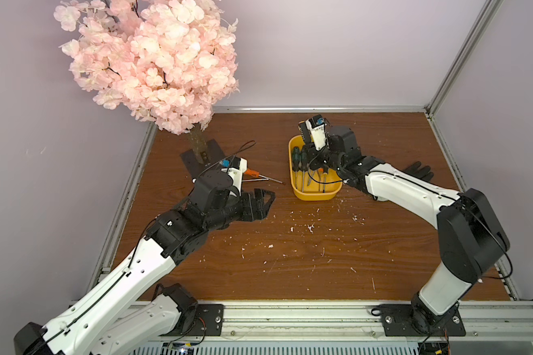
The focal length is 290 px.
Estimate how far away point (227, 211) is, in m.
0.605
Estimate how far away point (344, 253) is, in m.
0.863
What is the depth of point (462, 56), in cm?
102.6
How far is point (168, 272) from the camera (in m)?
0.504
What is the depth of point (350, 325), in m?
0.744
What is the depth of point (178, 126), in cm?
77.9
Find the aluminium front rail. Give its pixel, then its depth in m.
(478, 321), 0.759 m
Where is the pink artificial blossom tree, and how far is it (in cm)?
(165, 57), 59.1 cm
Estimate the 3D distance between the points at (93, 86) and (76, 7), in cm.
14.0
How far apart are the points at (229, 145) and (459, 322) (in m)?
0.859
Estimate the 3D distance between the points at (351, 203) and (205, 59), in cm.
65.1
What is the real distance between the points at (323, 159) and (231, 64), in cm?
33.9
